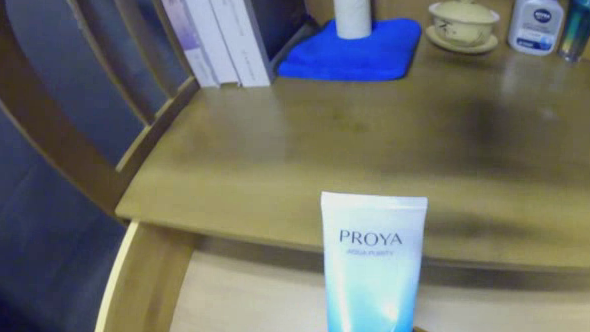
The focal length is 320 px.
The distance between the lens and the open wooden drawer located at 245,314 is 29.4cm.
distance from the wooden countertop located at 405,144 to the spot at 310,153 is roughly 7.5cm
Measured in 3D, the distance from the spot at 381,81 to the spot at 288,38 is 14.0cm.
For the spot at 563,161 versus the spot at 381,81, the deeper object is the spot at 381,81.
Along the camera's viewing axis, the spot at 302,27 is 39.6cm out.
The range from the camera to the wooden countertop located at 405,144 is 24.0cm.
